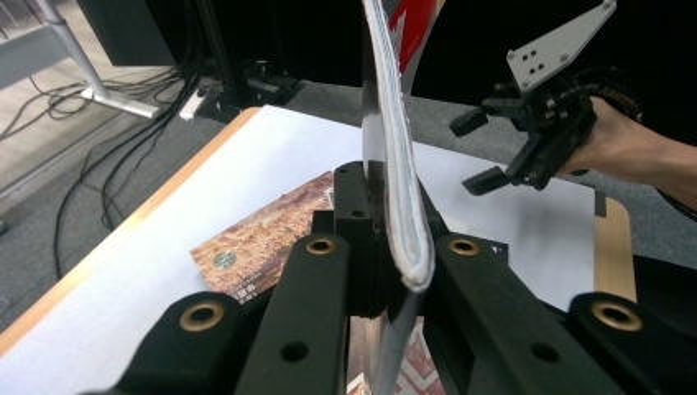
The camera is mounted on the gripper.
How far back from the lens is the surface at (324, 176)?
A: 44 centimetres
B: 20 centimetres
A: 44 centimetres
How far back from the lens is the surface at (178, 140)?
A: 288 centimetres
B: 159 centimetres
B: 159 centimetres
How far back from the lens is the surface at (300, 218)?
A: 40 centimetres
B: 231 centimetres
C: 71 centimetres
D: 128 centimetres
A: 40 centimetres
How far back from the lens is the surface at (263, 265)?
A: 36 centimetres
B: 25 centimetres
A: 36 centimetres
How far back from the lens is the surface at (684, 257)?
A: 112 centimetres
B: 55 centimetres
A: 112 centimetres
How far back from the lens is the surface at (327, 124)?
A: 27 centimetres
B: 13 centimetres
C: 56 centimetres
C: 56 centimetres
